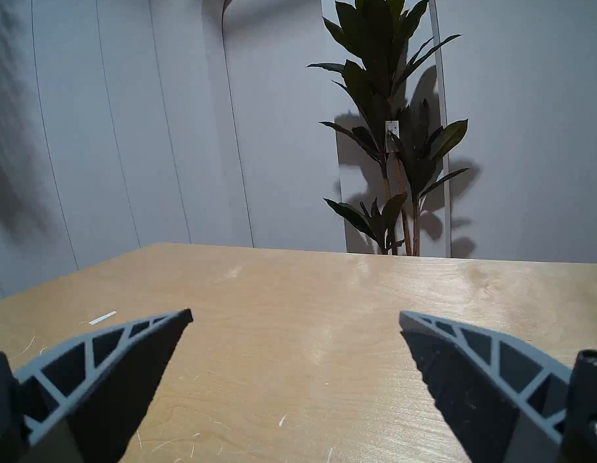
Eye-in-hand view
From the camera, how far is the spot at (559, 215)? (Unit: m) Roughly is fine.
About 1.3 m

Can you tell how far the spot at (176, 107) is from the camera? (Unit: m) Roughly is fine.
About 2.0 m

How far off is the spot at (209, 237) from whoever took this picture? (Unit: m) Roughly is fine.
About 2.3 m

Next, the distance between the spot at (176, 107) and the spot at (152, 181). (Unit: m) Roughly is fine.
About 0.5 m

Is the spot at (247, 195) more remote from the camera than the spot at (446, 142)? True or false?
True

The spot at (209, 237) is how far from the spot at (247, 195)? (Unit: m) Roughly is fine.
About 0.4 m

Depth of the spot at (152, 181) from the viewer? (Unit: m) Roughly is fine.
About 2.0 m

